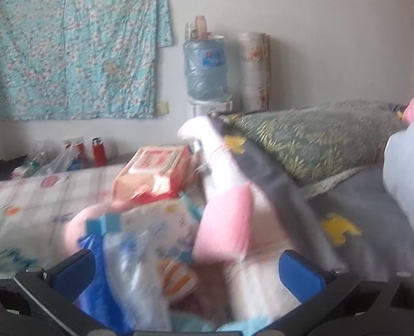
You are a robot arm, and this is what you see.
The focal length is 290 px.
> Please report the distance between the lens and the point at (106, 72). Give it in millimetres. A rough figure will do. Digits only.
1694
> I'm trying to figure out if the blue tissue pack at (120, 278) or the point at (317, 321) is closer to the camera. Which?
point at (317, 321)
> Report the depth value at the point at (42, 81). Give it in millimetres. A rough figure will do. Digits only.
1601
